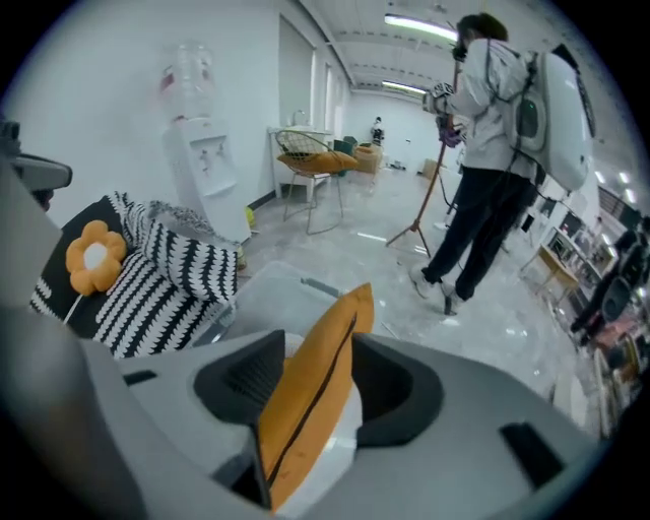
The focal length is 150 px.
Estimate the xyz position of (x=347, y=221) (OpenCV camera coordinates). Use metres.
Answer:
(0.298, -0.381, 1.453)

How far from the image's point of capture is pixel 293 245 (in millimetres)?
1149

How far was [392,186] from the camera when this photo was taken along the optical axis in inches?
105.24

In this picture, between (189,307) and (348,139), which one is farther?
(348,139)

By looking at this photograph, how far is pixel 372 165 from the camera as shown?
318.2cm

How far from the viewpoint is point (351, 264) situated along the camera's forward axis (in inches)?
40.48

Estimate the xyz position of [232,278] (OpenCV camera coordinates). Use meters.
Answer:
(-0.319, 0.067, 0.532)

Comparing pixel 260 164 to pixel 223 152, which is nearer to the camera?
pixel 223 152

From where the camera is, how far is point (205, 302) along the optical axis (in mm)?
412

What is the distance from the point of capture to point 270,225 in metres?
1.338

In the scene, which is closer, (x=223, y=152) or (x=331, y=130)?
(x=223, y=152)

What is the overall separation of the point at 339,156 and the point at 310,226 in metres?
0.625

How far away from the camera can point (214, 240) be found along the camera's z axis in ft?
1.443

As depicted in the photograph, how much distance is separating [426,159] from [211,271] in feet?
20.756

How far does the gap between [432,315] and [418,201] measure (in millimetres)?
2193

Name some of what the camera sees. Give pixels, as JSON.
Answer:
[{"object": "orange pillow", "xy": [304, 406]}, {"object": "water dispenser", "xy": [208, 168]}, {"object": "backpack", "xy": [562, 122]}]

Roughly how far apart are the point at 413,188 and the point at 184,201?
3.743 meters

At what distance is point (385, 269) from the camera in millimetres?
1006
